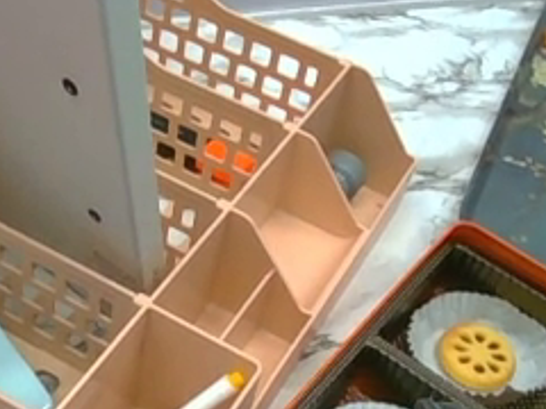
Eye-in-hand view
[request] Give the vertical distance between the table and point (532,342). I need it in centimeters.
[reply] Measured up from the table, point (532,342) is at 2.1 cm.
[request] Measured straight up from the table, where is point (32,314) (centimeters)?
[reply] Point (32,314) is 2.9 cm above the table.
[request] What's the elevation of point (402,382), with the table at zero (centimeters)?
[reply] Measured up from the table, point (402,382) is at 3.5 cm.
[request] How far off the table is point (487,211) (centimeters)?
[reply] Relative to the table, the height of point (487,211) is 0.0 cm.
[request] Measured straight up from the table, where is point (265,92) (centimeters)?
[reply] Measured up from the table, point (265,92) is at 4.0 cm.
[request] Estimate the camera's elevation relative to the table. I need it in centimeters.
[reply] The camera is 41.3 cm above the table.
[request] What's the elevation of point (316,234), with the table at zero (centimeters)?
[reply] Point (316,234) is 2.5 cm above the table.
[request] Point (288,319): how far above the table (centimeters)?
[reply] Point (288,319) is 3.3 cm above the table.
